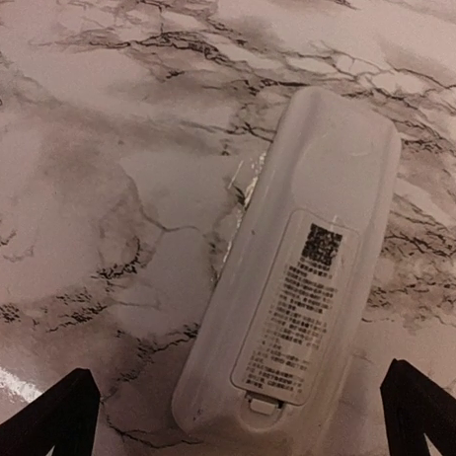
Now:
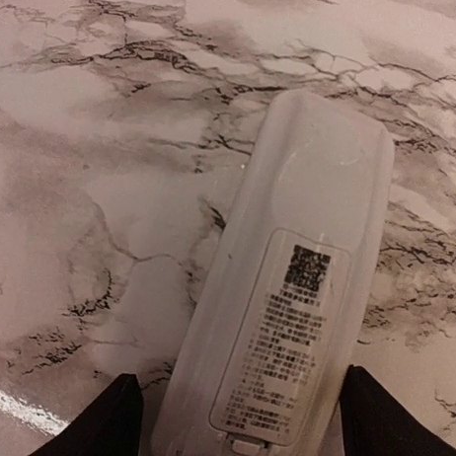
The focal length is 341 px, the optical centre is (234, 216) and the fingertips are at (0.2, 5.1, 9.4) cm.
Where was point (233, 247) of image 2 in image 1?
[256, 223]
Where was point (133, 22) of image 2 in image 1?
[169, 12]
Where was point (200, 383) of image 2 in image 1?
[224, 343]
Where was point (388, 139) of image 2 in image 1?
[396, 136]
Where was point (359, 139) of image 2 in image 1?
[370, 134]
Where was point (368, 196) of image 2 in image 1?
[376, 185]
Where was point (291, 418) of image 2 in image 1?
[304, 379]
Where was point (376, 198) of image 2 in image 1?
[383, 187]
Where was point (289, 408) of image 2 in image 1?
[302, 369]
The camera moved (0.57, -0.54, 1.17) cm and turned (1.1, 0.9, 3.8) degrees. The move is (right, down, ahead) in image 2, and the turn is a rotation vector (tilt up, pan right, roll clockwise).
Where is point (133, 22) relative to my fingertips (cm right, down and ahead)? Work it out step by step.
Same point in image 1: (169, 12)
Lens distortion: too large to triangulate
Estimated depth ≈ 13.7 cm
Right of the camera ≈ -4.7 cm
Down from the camera ≈ -9.1 cm
Offset = (right, down, depth) - fingertips = (-4.7, -9.1, 13.7) - (0.2, 5.1, 9.4) = (-4.9, -14.2, 4.3) cm
Between the fingers? no
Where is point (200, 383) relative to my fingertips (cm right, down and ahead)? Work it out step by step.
Same point in image 1: (224, 343)
Lens distortion: too large to triangulate
Estimated depth ≈ 8.1 cm
Right of the camera ≈ -0.9 cm
Down from the camera ≈ 4.3 cm
Offset = (right, down, depth) - fingertips = (-0.9, 4.3, 8.1) - (0.2, 5.1, 9.4) = (-1.1, -0.8, -1.3) cm
Between the fingers? maybe
